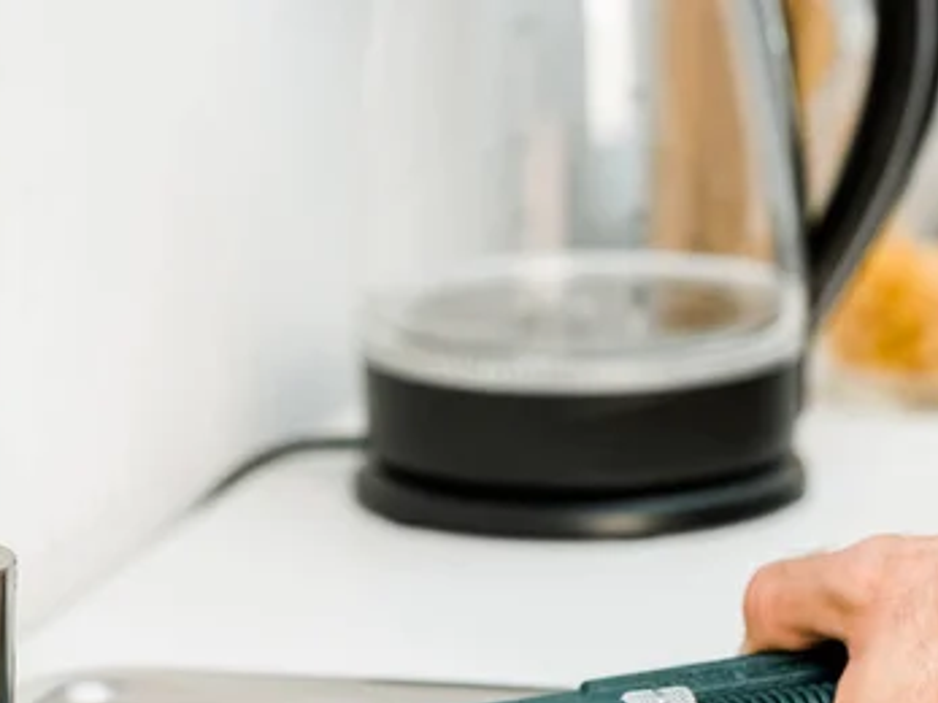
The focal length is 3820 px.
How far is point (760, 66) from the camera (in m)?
1.47
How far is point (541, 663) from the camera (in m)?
1.29
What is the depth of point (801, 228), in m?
1.51
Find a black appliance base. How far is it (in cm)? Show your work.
Position in the image: (579, 509)
Opposite edges: (368, 509), (801, 493)
Apparent size = √((801 - 368)² + (509 - 493)²) = 433 px
Actual size ≈ 16.3 cm
Distance from the camera = focal length × actual size / apparent size = 3820 × 16.3 / 433 = 143.8 cm
